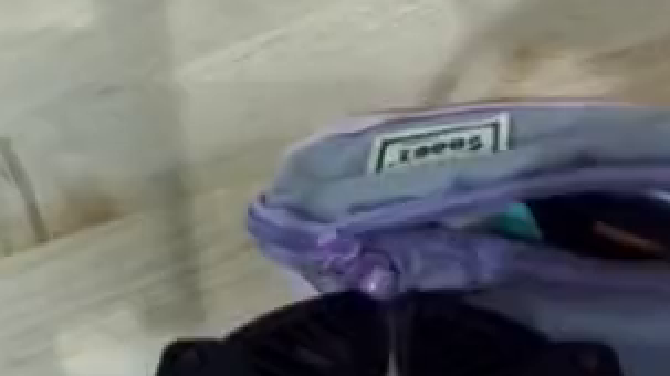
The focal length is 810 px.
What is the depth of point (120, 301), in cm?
31.5
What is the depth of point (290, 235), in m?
0.222
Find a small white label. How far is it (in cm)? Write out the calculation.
Location: (432, 144)
Endpoints: (372, 154), (507, 131)
Apparent span = √((507 − 372)² + (154 − 131)²) = 137 px
True span ≈ 3.9 cm
Distance = focal length × true span / apparent span = 810 × 3.9 / 137 = 23.1 cm
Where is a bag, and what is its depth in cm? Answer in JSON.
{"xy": [443, 193], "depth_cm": 19.9}
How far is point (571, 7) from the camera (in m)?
0.256
